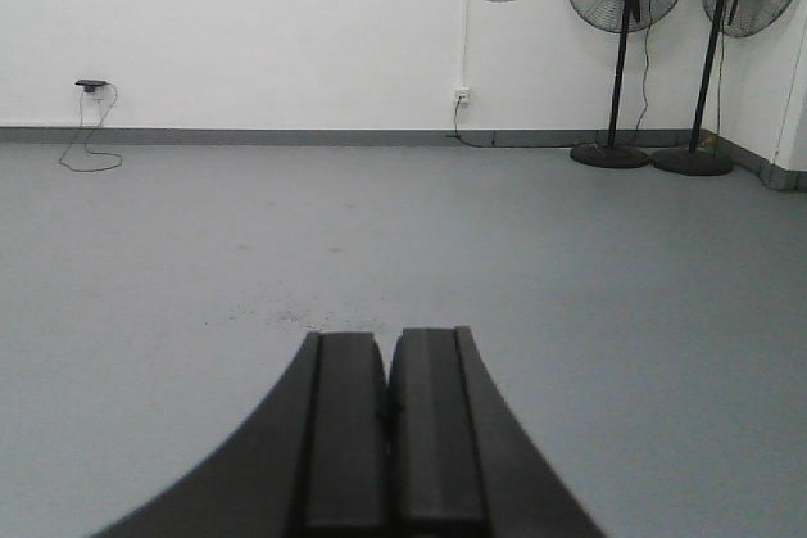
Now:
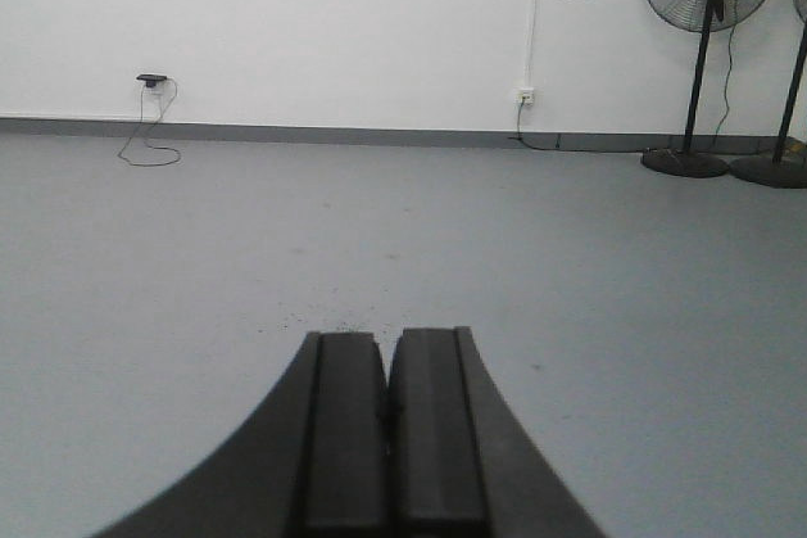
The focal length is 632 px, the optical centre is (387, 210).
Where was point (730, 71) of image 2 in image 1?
[647, 69]
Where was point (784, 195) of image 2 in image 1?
[698, 182]
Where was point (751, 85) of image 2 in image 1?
[667, 81]
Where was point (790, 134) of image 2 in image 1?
[704, 126]
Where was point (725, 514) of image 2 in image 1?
[635, 462]
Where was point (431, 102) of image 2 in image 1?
[372, 102]
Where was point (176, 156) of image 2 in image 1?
[117, 160]
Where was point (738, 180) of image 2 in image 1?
[658, 170]
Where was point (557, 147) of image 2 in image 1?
[493, 143]
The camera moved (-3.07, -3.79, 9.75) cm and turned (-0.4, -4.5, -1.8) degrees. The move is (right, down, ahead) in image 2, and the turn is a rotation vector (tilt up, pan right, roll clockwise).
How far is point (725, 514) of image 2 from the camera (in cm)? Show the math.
Same point in image 1: (635, 462)
Lens distortion: small
With the camera's turn undone = (635, 462) rotated by (0.4, 4.5, 1.8) degrees = (685, 474)
Parallax in x = 685 − 725 = -40 px
Pixels from centre = 685 − 387 = 298 px
Depth = (focal length × move right − pixels from centre × move ahead) / parallax = (632 × (-3.07) − 298 × 9.75) / (-40) = (-1940.24 − 2905.5) / (-40) = -4845.74 / (-40) = 121.1 cm
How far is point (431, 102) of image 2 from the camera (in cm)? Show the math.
Same point in image 1: (372, 102)
Lens distortion: small
With the camera's turn undone = (372, 102) rotated by (0.4, 4.5, 1.8) degrees = (425, 98)
Parallax in x = 425 − 431 = -6 px, too small to triangulate
Depth by eye ≈ 346.0 cm
